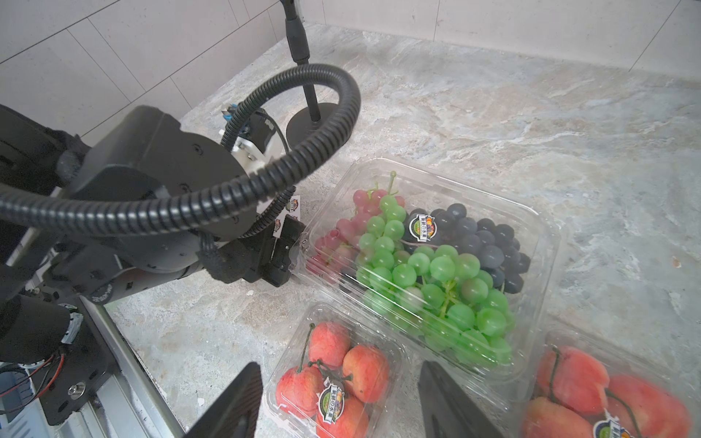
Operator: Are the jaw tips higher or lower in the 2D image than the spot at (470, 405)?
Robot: Higher.
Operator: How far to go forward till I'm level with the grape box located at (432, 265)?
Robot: Roughly 4.2 inches.
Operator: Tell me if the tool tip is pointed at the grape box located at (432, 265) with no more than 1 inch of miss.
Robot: No.
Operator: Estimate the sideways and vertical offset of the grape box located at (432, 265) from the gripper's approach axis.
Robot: Right by 2.9 inches, then down by 1.0 inches.
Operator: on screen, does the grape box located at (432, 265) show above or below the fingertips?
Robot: Above.
